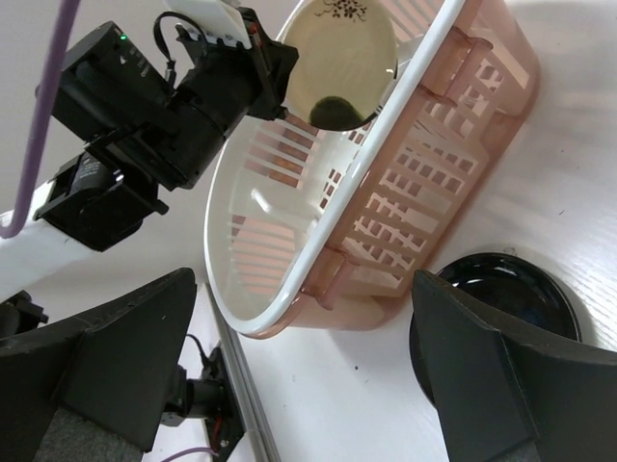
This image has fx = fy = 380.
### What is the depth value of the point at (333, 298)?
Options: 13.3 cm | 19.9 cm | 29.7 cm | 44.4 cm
29.7 cm

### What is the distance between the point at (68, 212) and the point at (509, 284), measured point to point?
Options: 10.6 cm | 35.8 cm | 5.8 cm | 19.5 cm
35.8 cm

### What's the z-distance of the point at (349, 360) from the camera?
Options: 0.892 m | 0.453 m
0.453 m

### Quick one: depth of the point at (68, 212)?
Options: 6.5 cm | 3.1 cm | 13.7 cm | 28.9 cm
28.9 cm

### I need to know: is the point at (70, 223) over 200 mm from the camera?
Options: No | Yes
Yes

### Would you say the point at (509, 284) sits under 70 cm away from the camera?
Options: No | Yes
Yes

